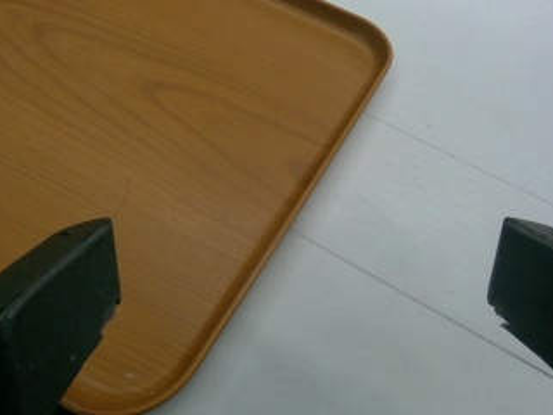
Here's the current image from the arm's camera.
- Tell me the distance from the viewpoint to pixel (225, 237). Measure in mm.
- approximately 180 millimeters
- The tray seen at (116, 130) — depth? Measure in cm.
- approximately 20.2 centimeters
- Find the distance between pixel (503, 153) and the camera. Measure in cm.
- approximately 22.1 centimeters
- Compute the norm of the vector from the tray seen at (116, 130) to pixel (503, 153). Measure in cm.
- approximately 22.1 centimeters
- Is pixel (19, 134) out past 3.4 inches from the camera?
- yes
